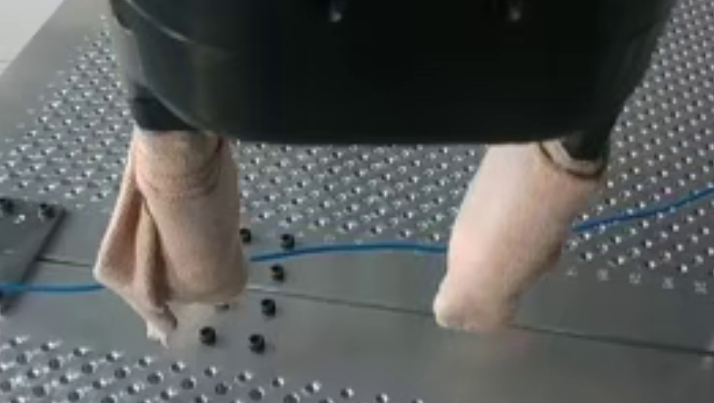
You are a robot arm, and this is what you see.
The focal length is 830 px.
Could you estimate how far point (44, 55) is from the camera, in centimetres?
Its depth is about 72.2 centimetres.

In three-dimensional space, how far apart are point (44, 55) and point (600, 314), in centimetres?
Looks like 51.2 centimetres.

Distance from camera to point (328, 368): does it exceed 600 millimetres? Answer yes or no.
no

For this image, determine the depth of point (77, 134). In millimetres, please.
It's 638 millimetres away.

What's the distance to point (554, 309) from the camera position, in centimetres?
52.3 centimetres.

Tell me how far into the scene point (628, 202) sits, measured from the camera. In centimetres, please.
I'd say 60.4 centimetres.

